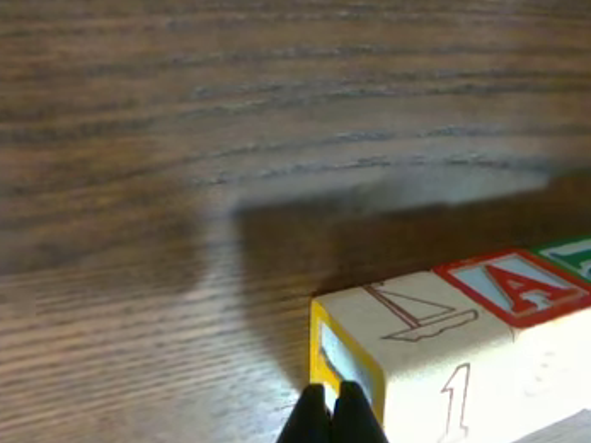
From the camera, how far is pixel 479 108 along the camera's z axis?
0.12 metres

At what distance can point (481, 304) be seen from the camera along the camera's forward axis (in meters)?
0.12

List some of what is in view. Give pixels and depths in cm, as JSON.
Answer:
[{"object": "sailboat block", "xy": [406, 317], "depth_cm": 11.2}]

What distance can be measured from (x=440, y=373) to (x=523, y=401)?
2.6cm

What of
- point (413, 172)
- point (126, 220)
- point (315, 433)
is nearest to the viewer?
point (315, 433)

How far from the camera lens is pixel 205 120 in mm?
97

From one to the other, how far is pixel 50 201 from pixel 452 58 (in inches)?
3.20

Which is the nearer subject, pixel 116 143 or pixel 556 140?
pixel 116 143

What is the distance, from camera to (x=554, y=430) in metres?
0.18

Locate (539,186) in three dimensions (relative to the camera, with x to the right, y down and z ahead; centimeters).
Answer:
(6.3, -0.9, 13.7)

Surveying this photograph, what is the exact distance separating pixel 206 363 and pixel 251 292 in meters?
0.02

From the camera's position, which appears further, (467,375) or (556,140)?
(556,140)

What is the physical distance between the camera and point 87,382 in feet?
0.35

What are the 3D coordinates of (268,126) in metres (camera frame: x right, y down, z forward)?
(-0.005, -0.017, 0.102)

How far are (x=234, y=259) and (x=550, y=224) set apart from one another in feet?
0.29

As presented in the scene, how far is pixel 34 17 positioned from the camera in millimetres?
82

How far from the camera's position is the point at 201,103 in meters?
0.10

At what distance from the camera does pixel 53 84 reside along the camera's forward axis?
86 millimetres
